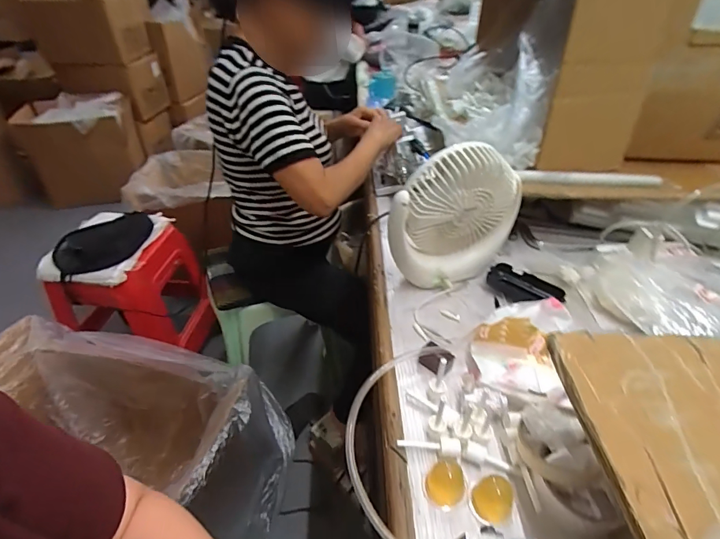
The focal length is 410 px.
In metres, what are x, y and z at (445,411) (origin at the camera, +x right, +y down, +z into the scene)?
(0.094, 0.156, 0.452)

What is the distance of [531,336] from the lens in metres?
0.517

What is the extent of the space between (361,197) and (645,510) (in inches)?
41.28

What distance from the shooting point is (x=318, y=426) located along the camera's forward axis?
45.57 inches

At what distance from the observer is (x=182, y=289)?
4.947ft

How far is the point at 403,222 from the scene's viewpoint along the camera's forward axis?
564 mm

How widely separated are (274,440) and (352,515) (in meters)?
0.340

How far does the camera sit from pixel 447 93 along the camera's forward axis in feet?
3.422

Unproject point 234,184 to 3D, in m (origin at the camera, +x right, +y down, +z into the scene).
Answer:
(-0.271, -0.184, 0.889)

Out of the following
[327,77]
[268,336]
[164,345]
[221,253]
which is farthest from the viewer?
[327,77]

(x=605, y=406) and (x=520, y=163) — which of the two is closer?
(x=605, y=406)

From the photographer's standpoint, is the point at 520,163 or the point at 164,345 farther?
the point at 164,345

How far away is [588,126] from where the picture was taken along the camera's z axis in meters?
0.657

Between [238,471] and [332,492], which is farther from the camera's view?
[332,492]

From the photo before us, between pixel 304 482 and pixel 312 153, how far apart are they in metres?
0.874

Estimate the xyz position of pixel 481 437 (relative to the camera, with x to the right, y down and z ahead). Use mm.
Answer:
(127, 177, 430)

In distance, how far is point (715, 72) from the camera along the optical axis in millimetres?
633

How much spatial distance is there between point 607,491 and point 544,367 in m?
0.138

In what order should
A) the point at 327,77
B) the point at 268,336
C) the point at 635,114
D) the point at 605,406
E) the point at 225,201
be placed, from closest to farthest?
the point at 605,406, the point at 635,114, the point at 225,201, the point at 268,336, the point at 327,77

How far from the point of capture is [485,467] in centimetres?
41.8

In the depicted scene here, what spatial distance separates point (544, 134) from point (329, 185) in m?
0.367

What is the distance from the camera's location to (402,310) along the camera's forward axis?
0.610 meters

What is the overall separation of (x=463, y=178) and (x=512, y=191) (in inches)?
3.62
